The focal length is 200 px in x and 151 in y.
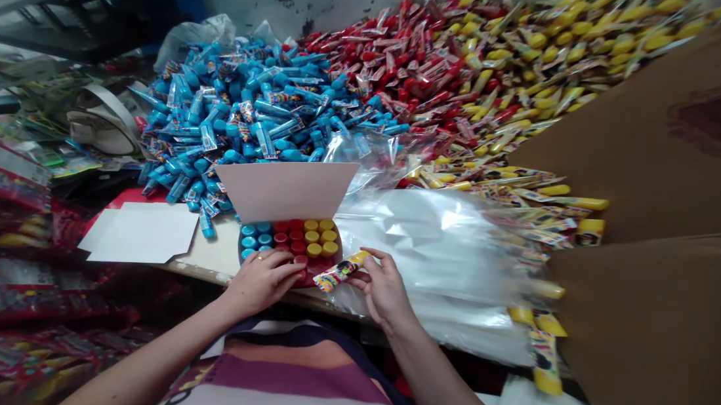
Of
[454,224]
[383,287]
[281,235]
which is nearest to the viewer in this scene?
[383,287]

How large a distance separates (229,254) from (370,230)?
0.329 m

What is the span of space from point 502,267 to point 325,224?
0.329 metres

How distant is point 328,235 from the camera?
1.246 ft

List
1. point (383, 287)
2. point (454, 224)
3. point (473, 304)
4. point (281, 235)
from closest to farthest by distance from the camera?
point (383, 287) < point (281, 235) < point (473, 304) < point (454, 224)

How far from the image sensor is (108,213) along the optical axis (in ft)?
1.015

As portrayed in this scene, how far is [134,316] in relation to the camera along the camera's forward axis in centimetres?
36.9

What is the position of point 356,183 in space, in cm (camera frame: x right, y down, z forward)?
(-1.2, -5.9, 50.6)

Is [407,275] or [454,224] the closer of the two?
[407,275]

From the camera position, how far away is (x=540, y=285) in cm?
46.3

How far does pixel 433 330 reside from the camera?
16.29 inches

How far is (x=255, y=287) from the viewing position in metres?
0.234

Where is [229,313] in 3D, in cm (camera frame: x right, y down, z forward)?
(-15.3, 18.1, 20.5)

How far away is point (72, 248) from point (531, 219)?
971mm

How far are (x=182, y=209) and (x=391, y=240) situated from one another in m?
0.502

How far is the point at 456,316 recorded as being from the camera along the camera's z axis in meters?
0.422

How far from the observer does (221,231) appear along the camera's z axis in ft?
1.349

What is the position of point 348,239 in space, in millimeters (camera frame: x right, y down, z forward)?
(-28, 108, 469)

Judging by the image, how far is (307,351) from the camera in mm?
265

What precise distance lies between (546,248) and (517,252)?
7.3 centimetres

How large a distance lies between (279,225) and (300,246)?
66 millimetres

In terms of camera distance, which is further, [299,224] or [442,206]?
[442,206]

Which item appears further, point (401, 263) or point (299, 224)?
point (401, 263)
